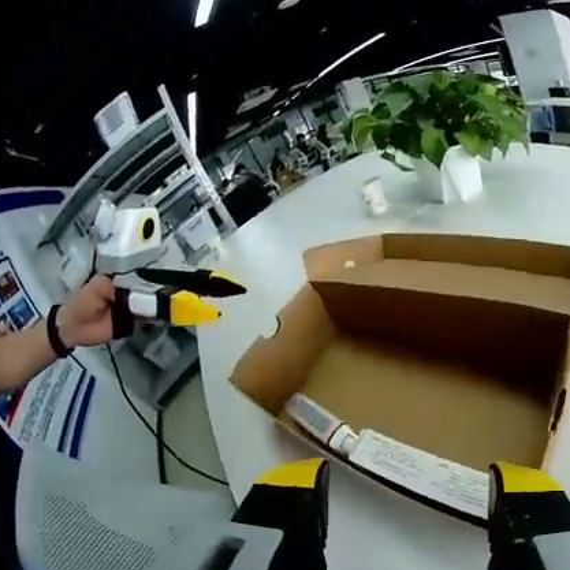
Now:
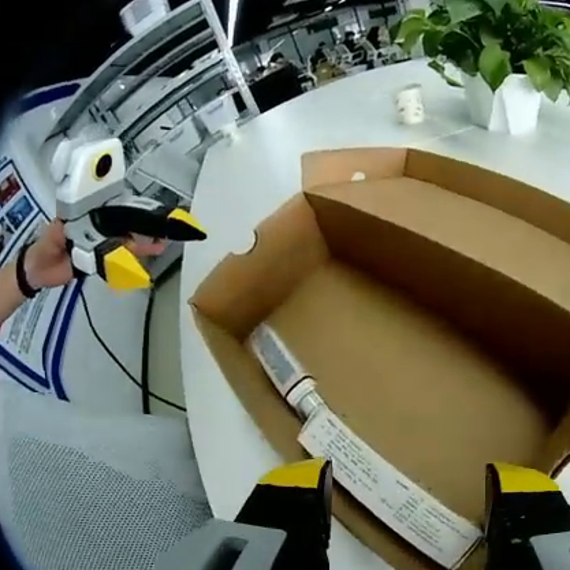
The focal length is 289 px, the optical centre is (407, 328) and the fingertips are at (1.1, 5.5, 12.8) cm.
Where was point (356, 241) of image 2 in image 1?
[358, 313]
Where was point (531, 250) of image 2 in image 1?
[497, 282]
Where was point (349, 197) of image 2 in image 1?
[347, 278]
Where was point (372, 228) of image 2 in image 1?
[371, 297]
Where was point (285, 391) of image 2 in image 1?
[326, 439]
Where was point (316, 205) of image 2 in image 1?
[321, 291]
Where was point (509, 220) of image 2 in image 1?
[477, 269]
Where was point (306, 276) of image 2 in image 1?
[321, 356]
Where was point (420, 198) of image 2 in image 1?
[403, 269]
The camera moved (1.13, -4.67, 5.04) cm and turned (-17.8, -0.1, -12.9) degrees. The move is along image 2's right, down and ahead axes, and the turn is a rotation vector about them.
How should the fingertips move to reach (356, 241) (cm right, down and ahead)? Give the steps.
Match in image 1: (358, 313)
Lens distortion: too large to triangulate
Estimated depth ≈ 25.2 cm
Right of the camera ≈ -4.7 cm
Down from the camera ≈ -7.9 cm
From the fingertips = (right, down, depth) − fingertips = (-4.7, -7.9, 25.2) − (1.1, 5.5, 12.8) = (-5.8, -13.4, 12.4) cm
If I closed now, would that point be between the fingertips? no
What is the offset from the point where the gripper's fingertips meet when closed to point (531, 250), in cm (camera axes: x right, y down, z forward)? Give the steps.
Match in image 1: (497, 282)
Lens distortion: too large to triangulate
Estimated depth ≈ 19.9 cm
Right of the camera ≈ 9.3 cm
Down from the camera ≈ -5.9 cm
From the fingertips = (right, down, depth) − fingertips = (9.3, -5.9, 19.9) − (1.1, 5.5, 12.8) = (8.2, -11.4, 7.1) cm
If I closed now, would that point be between the fingertips? no
